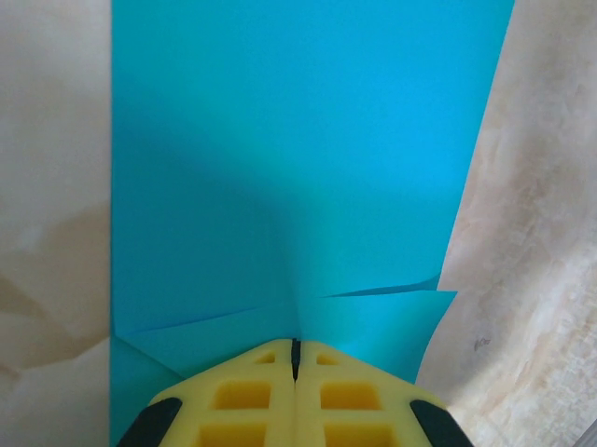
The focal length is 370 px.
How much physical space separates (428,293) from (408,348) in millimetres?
20

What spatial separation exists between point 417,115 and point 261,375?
0.075 m

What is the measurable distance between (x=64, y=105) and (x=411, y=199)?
8.6cm

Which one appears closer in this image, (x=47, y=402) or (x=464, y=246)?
(x=47, y=402)

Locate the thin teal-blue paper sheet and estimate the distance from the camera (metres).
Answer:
(298, 158), 0.079 metres

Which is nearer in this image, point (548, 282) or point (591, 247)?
point (548, 282)

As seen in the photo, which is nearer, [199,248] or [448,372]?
[199,248]

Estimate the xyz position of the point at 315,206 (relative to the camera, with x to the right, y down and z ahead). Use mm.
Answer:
(5, -5, 86)

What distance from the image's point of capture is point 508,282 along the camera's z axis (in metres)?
0.163

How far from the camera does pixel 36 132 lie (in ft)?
0.170

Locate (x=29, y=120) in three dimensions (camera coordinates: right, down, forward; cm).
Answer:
(-3.7, -1.5, 5.1)

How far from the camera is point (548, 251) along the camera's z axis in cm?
18.0

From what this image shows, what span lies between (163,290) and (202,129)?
0.031 m

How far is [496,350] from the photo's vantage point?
0.178 metres

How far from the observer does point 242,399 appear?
73 mm

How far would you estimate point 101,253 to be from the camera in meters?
0.062

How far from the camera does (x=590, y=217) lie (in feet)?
0.661

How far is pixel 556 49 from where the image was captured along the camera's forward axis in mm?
128
